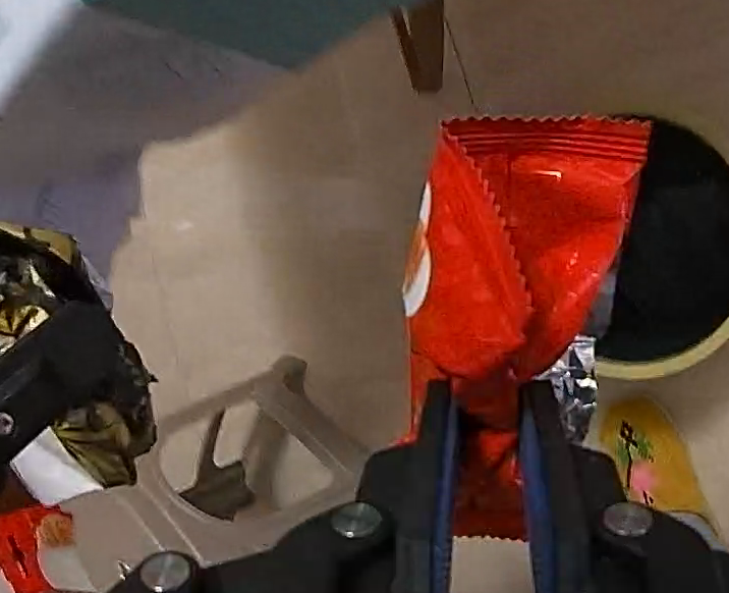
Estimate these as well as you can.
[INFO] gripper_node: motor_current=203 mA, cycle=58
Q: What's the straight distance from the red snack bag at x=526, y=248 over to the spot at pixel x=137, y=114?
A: approx. 0.261 m
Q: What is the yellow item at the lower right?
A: Apparently a slipper with a printed design
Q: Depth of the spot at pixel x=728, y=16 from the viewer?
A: approx. 0.583 m
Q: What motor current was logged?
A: The logged motor current was 203 mA.
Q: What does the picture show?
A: A black gripper holds a crumpled red wrapper above a tiled floor, with a round dark-lined container nearby.
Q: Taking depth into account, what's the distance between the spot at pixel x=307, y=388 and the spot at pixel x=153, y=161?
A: approx. 0.589 m
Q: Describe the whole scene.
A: A gripper with dark jaws holds a shiny red packet over a beige tiled floor. A round container with a black interior is on the right, and a beige plastic frame like a stool is below. Crumpled gold and dark wrapping and another red item are at the left.
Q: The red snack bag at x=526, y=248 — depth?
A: approx. 0.116 m
